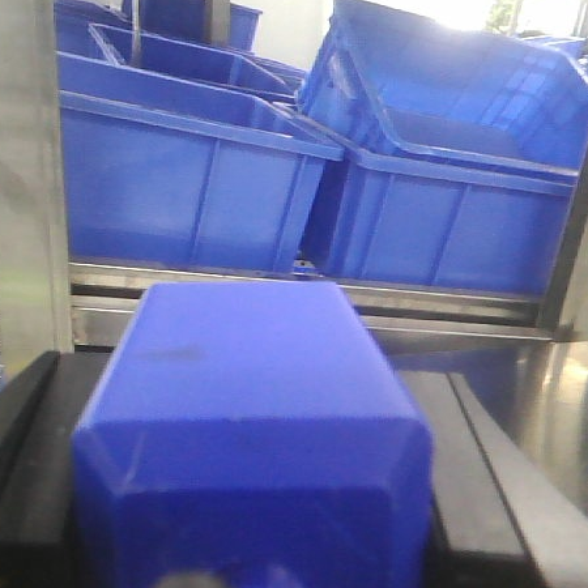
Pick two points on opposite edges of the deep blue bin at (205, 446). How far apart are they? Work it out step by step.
Actual span ≈ 4.1 cm
Endpoints: (73, 446), (430, 446)
Span in the image = 430 - 73 = 357 px
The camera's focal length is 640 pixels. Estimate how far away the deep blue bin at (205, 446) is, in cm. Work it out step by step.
Depth = focal length · actual span / span in the image = 640 · 4.1 / 357 = 7.4 cm
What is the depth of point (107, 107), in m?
0.611
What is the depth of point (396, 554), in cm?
7.3
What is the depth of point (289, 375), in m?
0.087
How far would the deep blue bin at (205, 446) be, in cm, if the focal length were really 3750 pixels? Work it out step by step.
Depth = focal length · actual span / span in the image = 3750 · 4.1 / 357 = 43.1 cm
